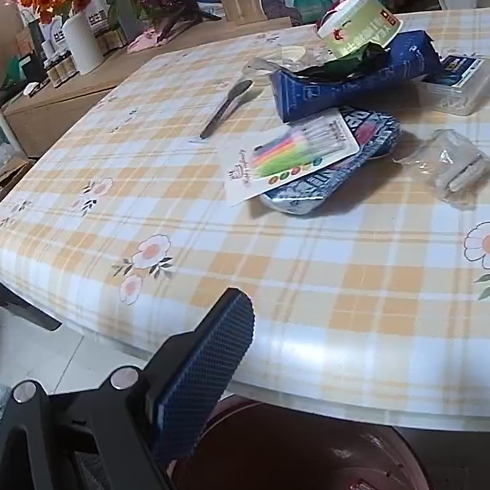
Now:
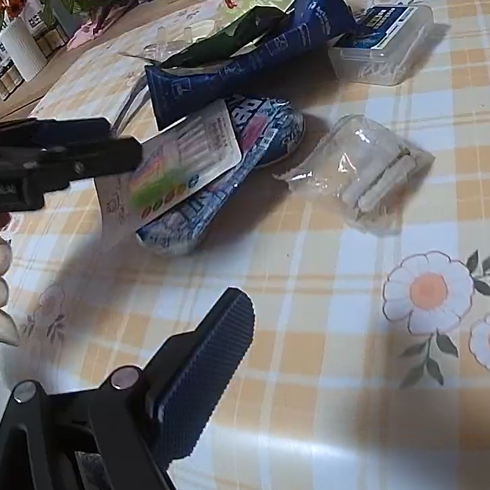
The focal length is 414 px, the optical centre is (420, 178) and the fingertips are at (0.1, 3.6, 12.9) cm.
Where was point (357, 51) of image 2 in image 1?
[441, 87]
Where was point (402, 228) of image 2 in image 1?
[477, 206]
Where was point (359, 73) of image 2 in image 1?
[439, 104]
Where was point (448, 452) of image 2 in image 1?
out of view
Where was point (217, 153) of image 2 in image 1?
[337, 144]
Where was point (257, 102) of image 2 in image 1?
[366, 113]
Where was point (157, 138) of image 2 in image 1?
[283, 128]
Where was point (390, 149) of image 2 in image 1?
[472, 153]
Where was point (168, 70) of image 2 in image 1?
[301, 78]
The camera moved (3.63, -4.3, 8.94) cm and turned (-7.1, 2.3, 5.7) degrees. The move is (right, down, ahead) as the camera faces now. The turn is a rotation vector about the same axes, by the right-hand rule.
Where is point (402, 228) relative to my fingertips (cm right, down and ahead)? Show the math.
Same point in image 1: (477, 206)
Lens distortion: small
Without the rotation = (477, 206) rotated by (7.1, -2.3, -5.7) degrees = (460, 150)
Parallax in y = 150 - 228 = -78 px
Pixels from centre = 150 - 178 = -28 px
Depth = (focal length * move down - pixels from centre * move ahead) / parallax = (414 * (-4.3) - (-28) * 8.94) / (-78) = (-1780.2 - (-250.32)) / (-78) = -1529.88 / (-78) = 19.6 cm
Right of the camera = (x - centre x) * depth / focal length = (402 - 420) * 19.6 / 414 = -0.9 cm
Down from the camera = (y - centre y) * depth / focal length = (228 - 178) * 19.6 / 414 = 2.4 cm
Offset = (right, down, depth) - fingertips = (-0.9, 2.4, 19.6) - (0.1, 3.6, 12.9) = (-1.0, -1.2, 6.7) cm
Is that point where the fingertips would close? no
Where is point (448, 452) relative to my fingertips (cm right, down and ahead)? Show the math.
Same point in image 1: out of view, so can't triangulate
Estimated depth ≈ 12.4 cm
Right of the camera ≈ 1.0 cm
Down from the camera ≈ 9.8 cm
Offset = (right, down, depth) - fingertips = (1.0, 9.8, 12.4) - (0.1, 3.6, 12.9) = (0.9, 6.2, -0.5) cm
Is that point where the fingertips would close? no
